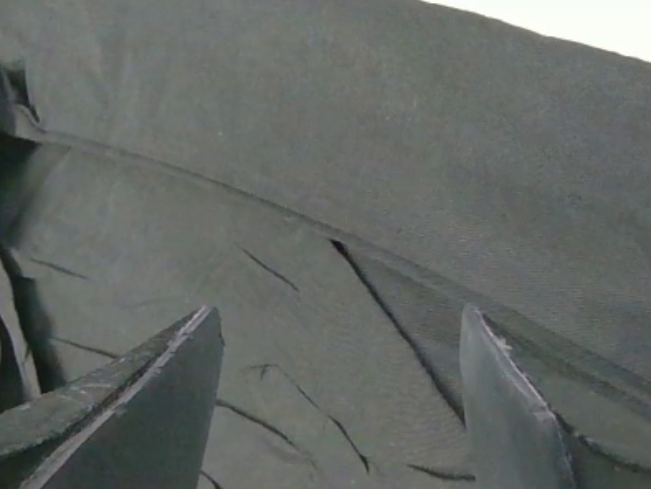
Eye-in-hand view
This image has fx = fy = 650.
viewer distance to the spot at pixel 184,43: 257 millimeters
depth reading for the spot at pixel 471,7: 211 millimeters
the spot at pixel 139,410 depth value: 97 millimeters
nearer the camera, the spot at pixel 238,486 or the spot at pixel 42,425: The spot at pixel 42,425
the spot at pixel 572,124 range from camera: 197 millimeters
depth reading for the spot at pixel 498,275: 212 millimeters
